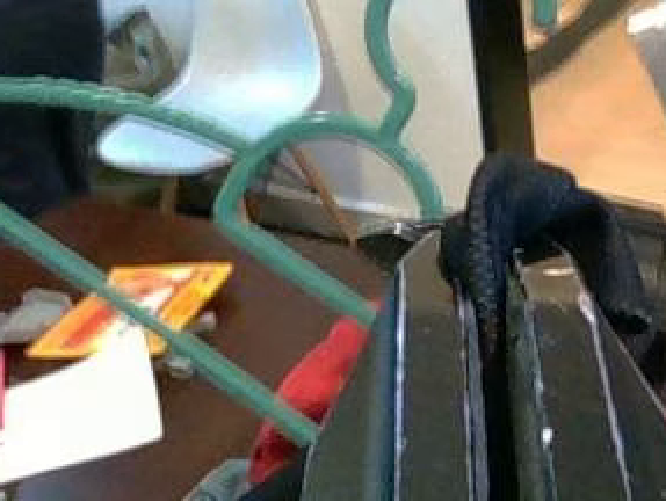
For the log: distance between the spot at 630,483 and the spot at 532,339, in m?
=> Approximately 0.015 m.
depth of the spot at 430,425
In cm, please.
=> Close to 7.4 cm.
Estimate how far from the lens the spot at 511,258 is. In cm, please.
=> The spot at 511,258 sits about 9.5 cm away.
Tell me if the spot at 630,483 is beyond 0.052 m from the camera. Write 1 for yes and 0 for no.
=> 1
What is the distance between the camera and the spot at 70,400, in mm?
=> 753 mm or so.
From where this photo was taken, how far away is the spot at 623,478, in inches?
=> Depth: 2.7 in.
